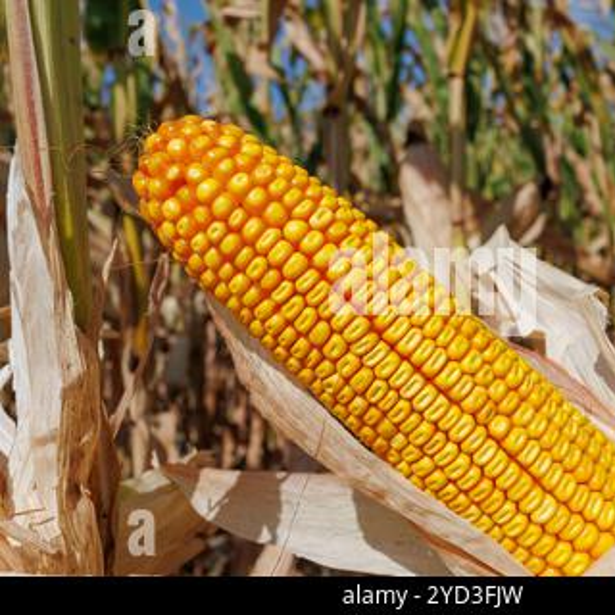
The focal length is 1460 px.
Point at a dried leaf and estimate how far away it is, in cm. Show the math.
Position in the image: (348, 448)
Endpoints: (210, 306), (525, 571)
Apparent size = sqrt((525 - 210)**2 + (571 - 306)**2) = 412 px
Real size ~ 12.1 cm
Depth = focal length * real size / apparent size = 1460 * 12.1 / 412 = 42.9 cm
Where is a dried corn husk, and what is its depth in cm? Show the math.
Position in the image: (308, 519)
Endpoints: (162, 471), (446, 567)
Apparent size = sqrt((446 - 162)**2 + (567 - 471)**2) = 300 px
Real size ~ 9.5 cm
Depth = focal length * real size / apparent size = 1460 * 9.5 / 300 = 46.2 cm
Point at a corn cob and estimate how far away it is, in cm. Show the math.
Position in the image: (389, 346)
Endpoints: (147, 139), (612, 542)
Apparent size = sqrt((612 - 147)**2 + (542 - 139)**2) = 615 px
Real size ~ 18.1 cm
Depth = focal length * real size / apparent size = 1460 * 18.1 / 615 = 43.0 cm
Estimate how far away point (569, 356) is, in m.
0.482
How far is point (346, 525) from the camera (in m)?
0.462
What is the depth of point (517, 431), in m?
0.433
